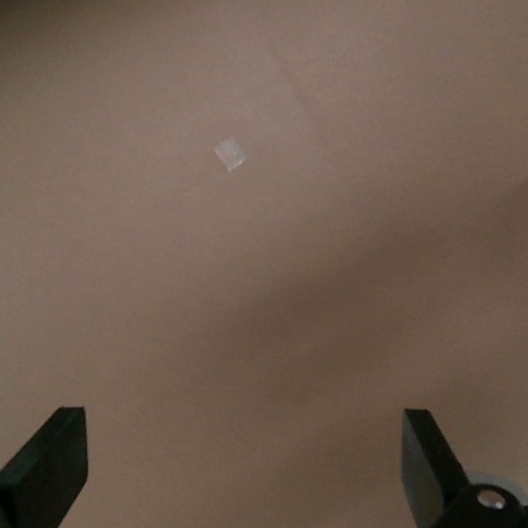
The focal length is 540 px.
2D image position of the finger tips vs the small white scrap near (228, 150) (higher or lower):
lower
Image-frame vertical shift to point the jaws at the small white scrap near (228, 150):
up
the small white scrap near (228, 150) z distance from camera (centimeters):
51.8
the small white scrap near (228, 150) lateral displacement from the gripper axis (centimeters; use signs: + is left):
+4.1
